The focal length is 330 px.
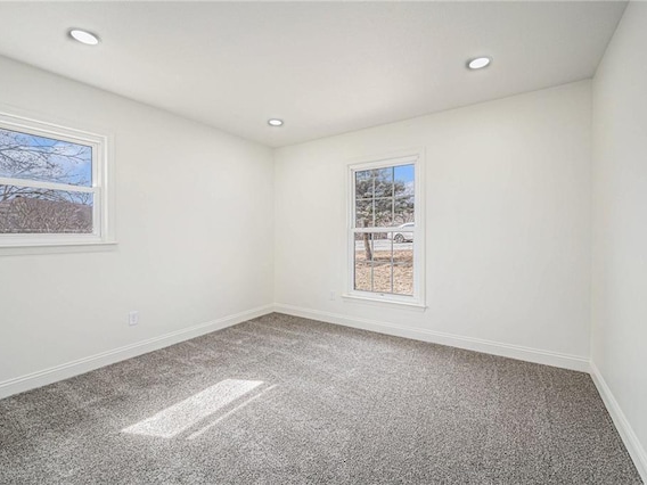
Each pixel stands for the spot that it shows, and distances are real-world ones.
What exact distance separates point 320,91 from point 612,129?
7.15 ft

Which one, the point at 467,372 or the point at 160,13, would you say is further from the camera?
the point at 467,372

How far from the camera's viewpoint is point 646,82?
160cm

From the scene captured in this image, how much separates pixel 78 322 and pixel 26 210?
98cm

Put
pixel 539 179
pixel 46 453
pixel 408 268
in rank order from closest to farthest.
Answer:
pixel 46 453 < pixel 539 179 < pixel 408 268

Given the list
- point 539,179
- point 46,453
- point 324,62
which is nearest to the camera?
point 46,453

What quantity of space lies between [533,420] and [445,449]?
2.25 feet

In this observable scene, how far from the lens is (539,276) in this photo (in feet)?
9.55

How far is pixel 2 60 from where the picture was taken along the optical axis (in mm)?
2412

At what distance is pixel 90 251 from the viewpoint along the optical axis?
9.46 feet

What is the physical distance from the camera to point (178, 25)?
6.69 feet

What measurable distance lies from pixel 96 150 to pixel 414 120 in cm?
313

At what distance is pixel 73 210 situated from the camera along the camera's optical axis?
2856 mm

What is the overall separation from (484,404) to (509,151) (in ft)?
7.28

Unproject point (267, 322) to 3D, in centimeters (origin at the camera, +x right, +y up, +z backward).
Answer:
(-73, -104, -428)

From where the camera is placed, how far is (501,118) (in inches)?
121

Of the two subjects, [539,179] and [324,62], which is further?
[539,179]

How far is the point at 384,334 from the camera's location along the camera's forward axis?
3811mm

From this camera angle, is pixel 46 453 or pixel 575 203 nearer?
pixel 46 453

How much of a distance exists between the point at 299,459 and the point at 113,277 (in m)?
2.37

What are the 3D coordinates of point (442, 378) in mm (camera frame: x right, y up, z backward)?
(968, -1105, -2645)

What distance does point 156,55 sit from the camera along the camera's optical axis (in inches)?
92.9

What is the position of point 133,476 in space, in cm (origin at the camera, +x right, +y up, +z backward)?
(-92, -113, -161)
